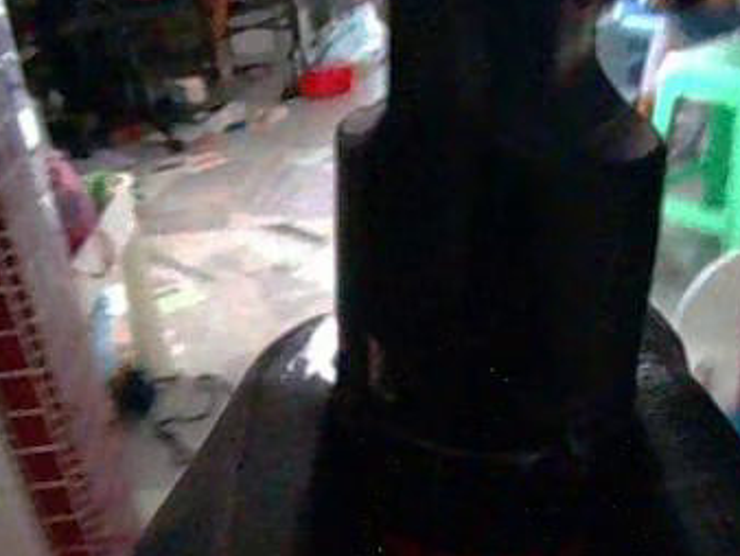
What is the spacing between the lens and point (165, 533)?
65mm

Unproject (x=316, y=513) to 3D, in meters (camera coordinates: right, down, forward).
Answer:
(-0.004, 0.017, 0.063)

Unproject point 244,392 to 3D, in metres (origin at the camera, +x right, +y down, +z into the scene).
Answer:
(-0.011, 0.010, 0.079)

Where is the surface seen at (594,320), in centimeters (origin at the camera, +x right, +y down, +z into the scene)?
(1.5, 0.3, 6.1)

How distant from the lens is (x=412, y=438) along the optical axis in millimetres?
66

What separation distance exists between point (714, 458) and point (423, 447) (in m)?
0.02

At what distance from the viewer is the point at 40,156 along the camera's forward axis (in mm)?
994

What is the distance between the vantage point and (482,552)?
0.07 meters

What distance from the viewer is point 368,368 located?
67 millimetres

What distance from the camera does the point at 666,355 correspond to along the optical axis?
7.5 centimetres

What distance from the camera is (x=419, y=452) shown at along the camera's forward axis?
66mm

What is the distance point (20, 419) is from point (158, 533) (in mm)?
949

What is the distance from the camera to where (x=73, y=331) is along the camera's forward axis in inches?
40.10

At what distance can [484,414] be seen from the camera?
6.3 centimetres
